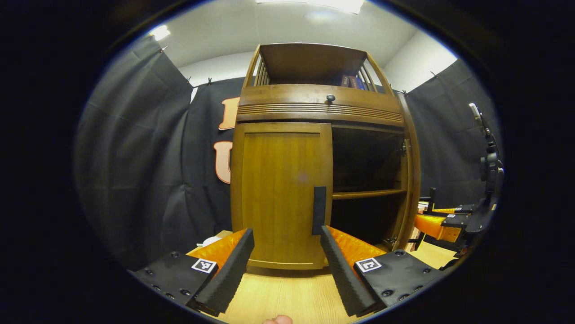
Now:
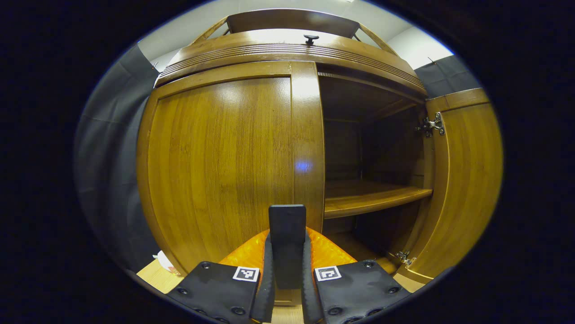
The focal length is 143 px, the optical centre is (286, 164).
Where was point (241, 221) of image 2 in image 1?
[297, 197]
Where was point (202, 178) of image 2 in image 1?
[280, 177]
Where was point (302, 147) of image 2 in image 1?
[325, 165]
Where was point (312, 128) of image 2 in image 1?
[330, 157]
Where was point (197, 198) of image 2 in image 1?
[276, 187]
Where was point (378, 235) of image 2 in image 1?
[375, 226]
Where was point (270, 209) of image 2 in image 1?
[314, 187]
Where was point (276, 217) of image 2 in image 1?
[316, 190]
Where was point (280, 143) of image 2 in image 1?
[316, 163]
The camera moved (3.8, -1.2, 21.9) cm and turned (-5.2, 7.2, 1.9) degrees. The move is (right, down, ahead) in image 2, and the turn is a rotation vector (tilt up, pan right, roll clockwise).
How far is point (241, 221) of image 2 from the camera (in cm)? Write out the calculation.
Match in image 1: (297, 197)
Lens distortion: too large to triangulate
Depth by eye ≈ 15.0 cm
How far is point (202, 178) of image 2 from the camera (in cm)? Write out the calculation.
Match in image 1: (280, 177)
Lens distortion: too large to triangulate
Depth by eye ≈ 14.8 cm
